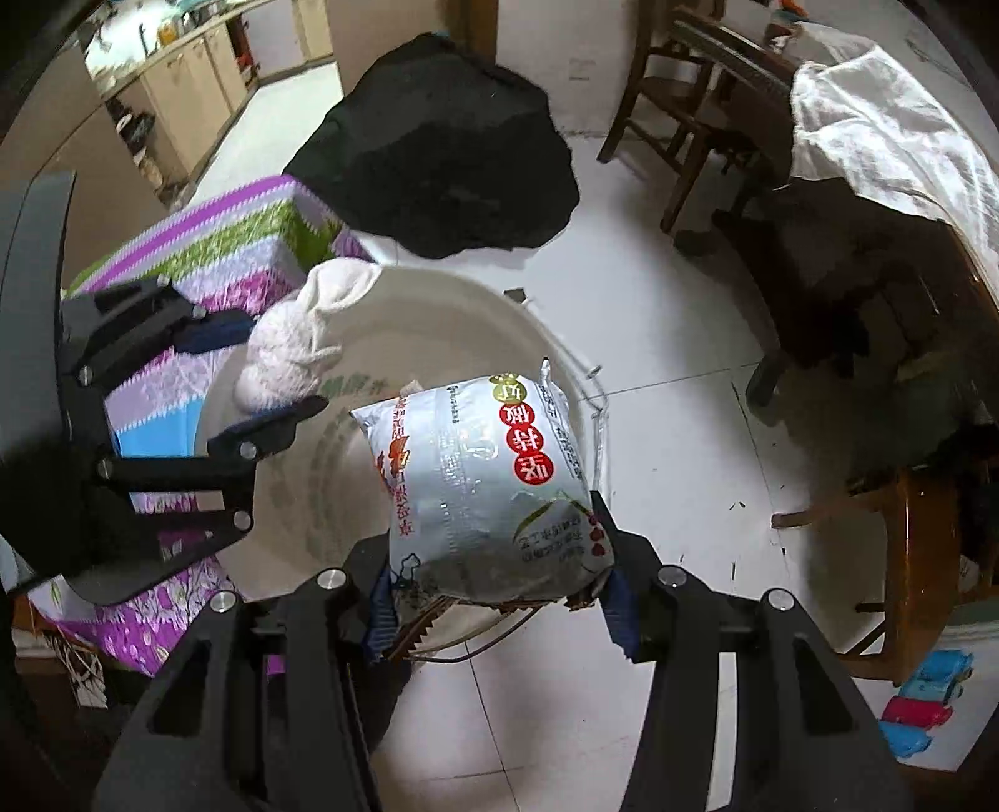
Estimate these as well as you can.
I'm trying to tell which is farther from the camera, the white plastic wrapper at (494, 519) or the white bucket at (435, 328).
the white bucket
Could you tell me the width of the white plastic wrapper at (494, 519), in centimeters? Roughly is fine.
around 5 cm
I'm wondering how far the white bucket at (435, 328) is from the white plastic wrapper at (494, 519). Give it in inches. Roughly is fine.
around 9 in
